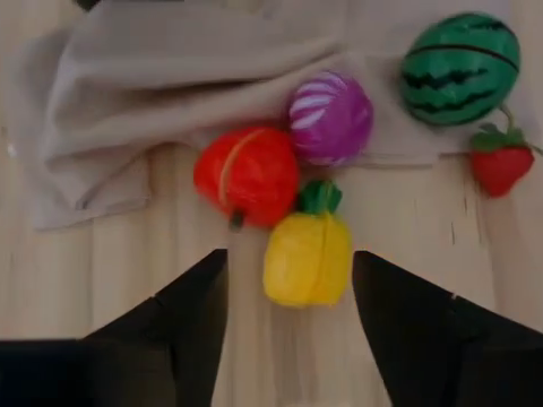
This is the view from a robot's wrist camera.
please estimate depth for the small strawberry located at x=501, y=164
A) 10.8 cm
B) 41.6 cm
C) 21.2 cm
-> C
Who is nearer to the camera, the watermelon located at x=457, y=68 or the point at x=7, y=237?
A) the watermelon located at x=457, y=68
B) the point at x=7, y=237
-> A
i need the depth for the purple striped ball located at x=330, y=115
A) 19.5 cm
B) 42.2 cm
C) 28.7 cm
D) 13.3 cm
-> A
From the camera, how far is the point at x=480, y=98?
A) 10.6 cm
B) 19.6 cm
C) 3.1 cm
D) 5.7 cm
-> B
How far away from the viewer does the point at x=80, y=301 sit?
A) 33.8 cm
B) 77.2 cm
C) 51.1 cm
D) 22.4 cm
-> D
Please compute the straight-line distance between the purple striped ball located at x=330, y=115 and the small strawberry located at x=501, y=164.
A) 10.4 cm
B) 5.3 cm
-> A
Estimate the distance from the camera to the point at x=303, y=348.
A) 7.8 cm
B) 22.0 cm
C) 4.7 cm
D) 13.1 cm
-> B
